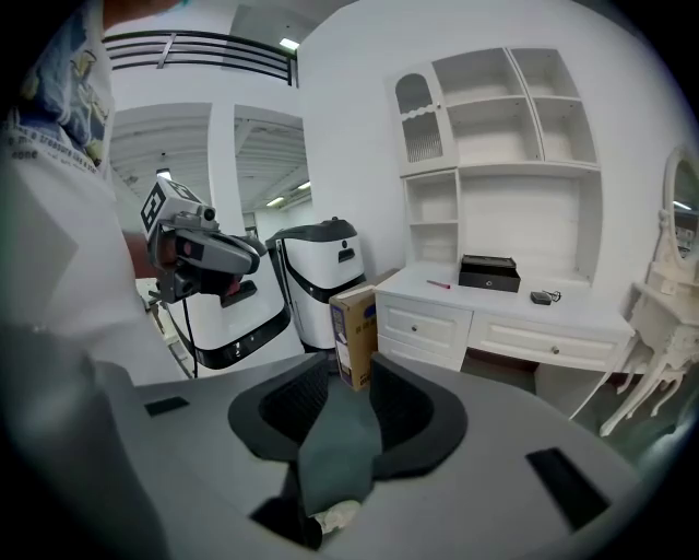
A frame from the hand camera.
Of pixel (347, 337) and pixel (299, 208), the one with the larger depth is pixel (299, 208).
Measured in 3D, the distance from pixel (228, 203) to pixel (275, 263) is 68.1 cm.
The distance between the lens and pixel (478, 354) is 46.5 cm.
